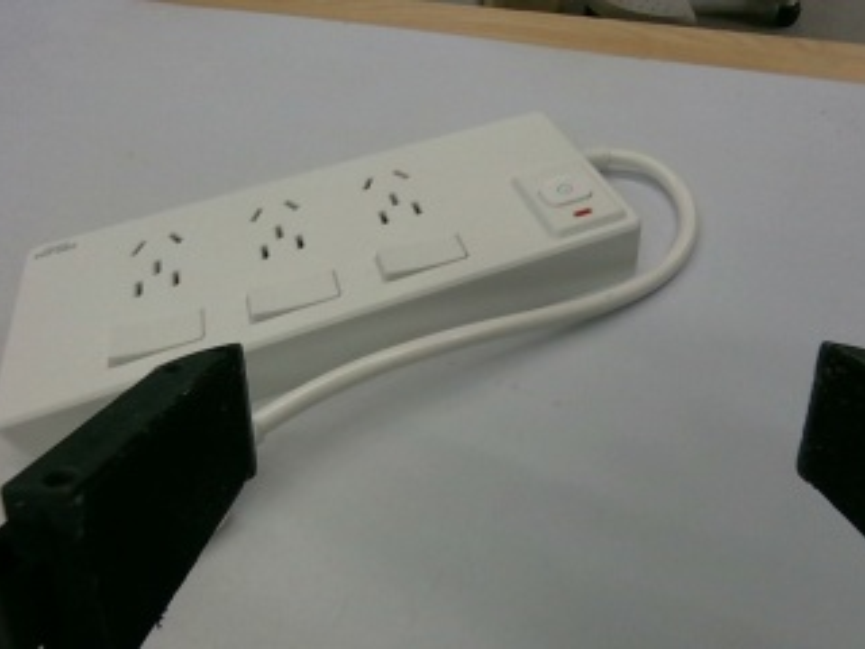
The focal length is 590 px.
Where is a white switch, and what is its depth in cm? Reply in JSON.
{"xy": [144, 336], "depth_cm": 18.4}
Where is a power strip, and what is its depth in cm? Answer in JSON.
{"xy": [455, 231], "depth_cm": 20.5}
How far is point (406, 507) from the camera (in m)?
0.166
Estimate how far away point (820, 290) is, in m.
0.207
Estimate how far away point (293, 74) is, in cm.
35.1
